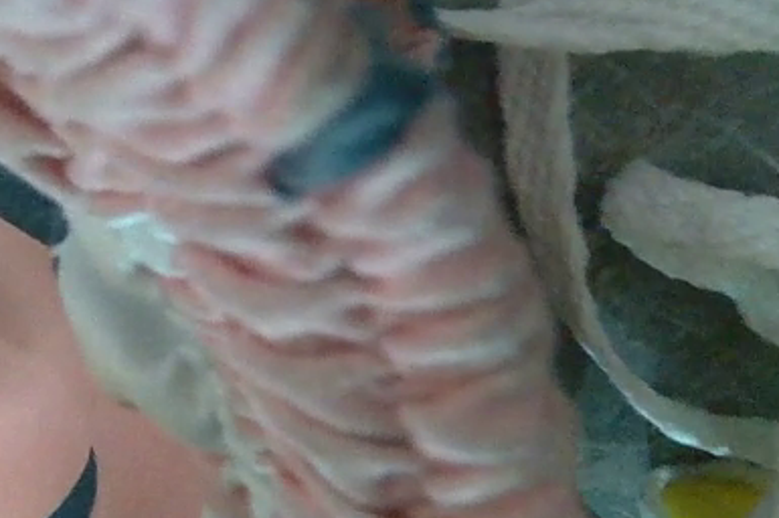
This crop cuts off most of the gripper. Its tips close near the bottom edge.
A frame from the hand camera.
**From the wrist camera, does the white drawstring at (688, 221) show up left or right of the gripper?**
Right

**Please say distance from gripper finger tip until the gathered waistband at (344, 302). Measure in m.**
Approximately 0.044 m

